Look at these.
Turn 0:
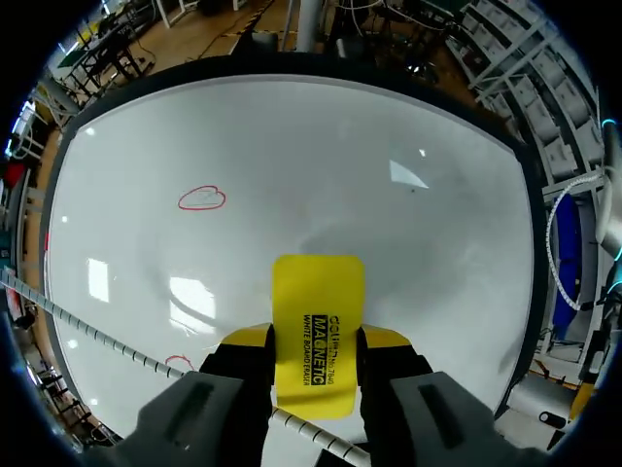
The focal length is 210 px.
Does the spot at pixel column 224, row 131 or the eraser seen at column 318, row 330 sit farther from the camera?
The spot at pixel column 224, row 131
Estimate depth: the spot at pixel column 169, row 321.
142 mm
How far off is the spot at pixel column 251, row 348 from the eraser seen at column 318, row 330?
32 mm
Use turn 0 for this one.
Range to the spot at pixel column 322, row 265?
94 mm
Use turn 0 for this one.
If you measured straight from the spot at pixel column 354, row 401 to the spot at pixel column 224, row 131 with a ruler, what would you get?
236 mm
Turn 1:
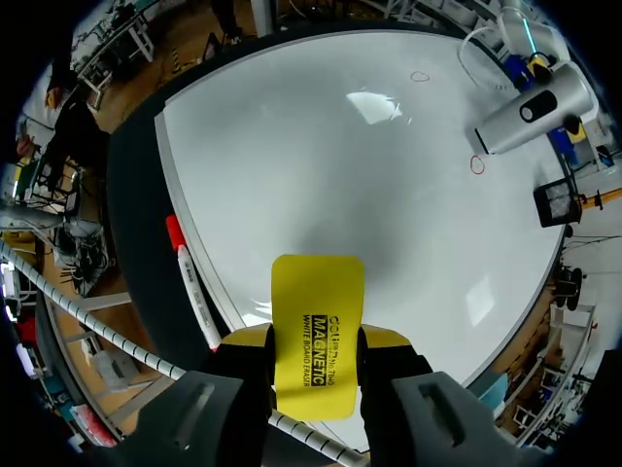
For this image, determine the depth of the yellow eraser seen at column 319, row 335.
90 mm
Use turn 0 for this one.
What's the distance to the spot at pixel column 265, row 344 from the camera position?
77 mm
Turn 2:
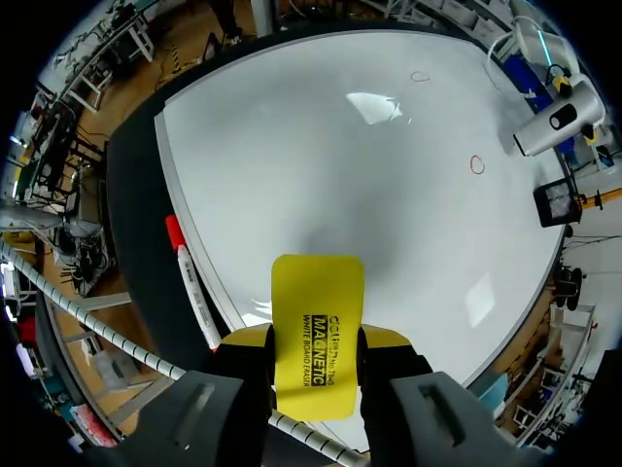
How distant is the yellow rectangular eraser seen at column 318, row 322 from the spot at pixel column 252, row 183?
150 mm
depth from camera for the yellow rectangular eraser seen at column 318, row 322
90 mm
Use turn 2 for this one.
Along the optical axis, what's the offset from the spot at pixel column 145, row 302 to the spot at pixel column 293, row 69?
34 mm
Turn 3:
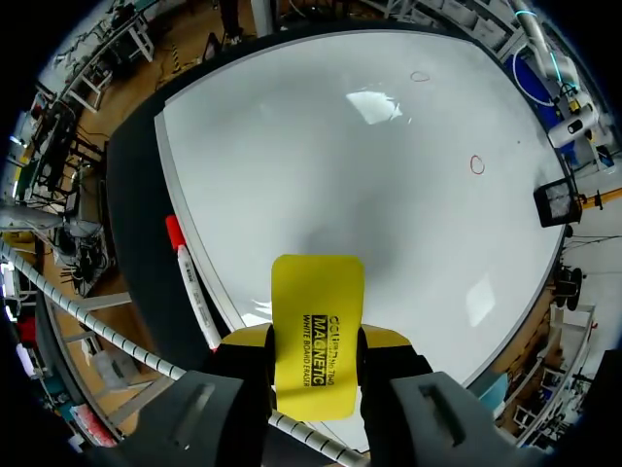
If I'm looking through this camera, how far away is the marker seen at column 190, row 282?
173 mm
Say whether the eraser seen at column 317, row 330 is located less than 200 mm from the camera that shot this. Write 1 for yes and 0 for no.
1
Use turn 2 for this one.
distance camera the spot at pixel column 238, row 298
178 mm
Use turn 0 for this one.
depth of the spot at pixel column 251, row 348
73 mm
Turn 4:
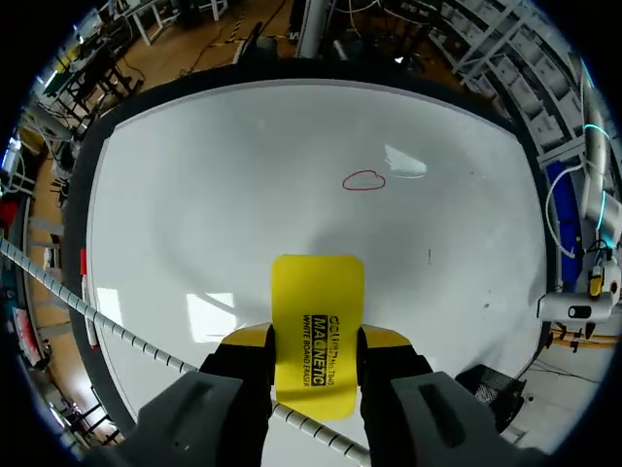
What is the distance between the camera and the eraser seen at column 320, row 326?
90 mm
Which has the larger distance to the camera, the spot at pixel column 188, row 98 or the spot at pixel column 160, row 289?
The spot at pixel column 188, row 98
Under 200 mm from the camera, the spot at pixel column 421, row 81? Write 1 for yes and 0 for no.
0
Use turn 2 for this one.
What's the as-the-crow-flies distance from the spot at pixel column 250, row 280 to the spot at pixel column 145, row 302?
149 mm
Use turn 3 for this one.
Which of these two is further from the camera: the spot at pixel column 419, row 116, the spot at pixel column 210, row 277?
The spot at pixel column 419, row 116
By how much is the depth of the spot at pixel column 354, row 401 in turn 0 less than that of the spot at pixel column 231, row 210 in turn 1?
100 mm
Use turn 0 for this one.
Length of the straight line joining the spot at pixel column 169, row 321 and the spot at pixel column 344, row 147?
231 mm
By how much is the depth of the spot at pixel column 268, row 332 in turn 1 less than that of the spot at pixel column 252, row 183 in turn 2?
101 mm
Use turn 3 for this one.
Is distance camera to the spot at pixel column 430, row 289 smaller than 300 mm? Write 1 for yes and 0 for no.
1
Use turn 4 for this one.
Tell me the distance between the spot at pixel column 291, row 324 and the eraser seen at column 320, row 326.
14 mm
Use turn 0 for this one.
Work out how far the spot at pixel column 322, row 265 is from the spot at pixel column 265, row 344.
44 mm
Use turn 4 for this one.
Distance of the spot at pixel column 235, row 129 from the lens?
193 mm
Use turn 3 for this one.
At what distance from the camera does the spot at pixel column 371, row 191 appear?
192 mm
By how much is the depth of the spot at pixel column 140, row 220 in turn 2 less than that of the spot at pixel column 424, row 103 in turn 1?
27 mm
